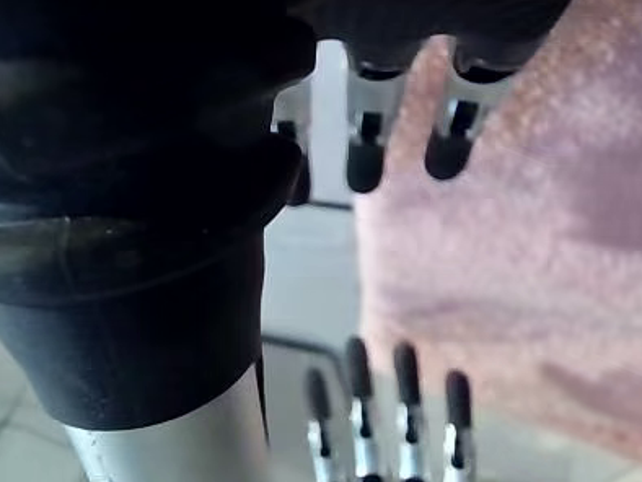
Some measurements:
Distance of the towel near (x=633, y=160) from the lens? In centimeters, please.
19.4
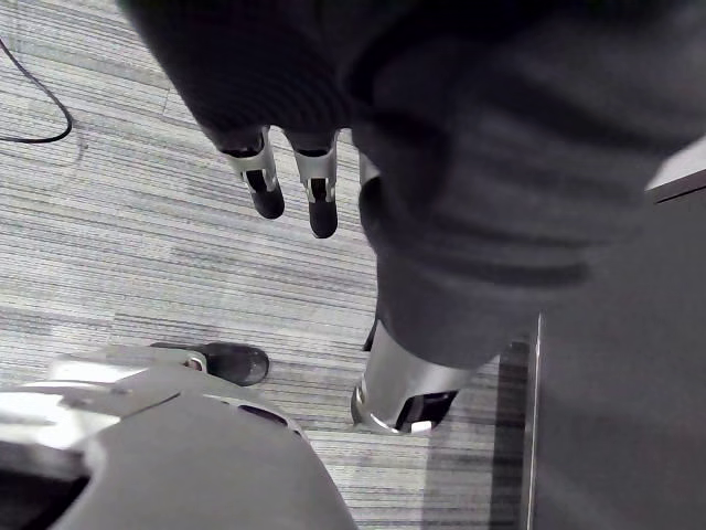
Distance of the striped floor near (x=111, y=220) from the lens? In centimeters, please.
51.8
